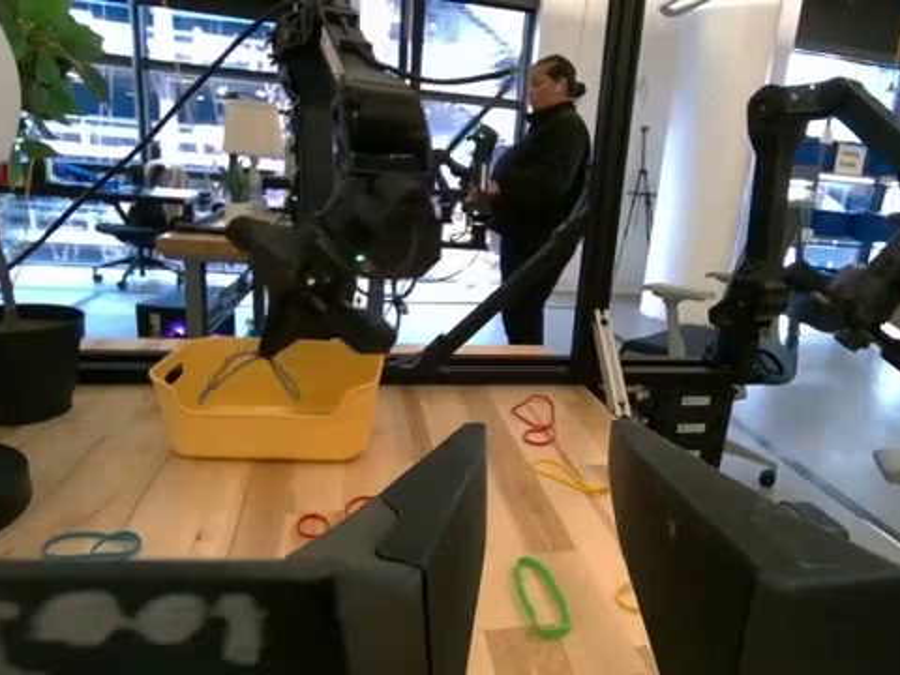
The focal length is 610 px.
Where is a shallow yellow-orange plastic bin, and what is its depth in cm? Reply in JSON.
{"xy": [252, 422], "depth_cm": 54.2}
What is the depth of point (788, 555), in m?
0.061
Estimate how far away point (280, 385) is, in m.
0.675
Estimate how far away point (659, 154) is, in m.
4.294
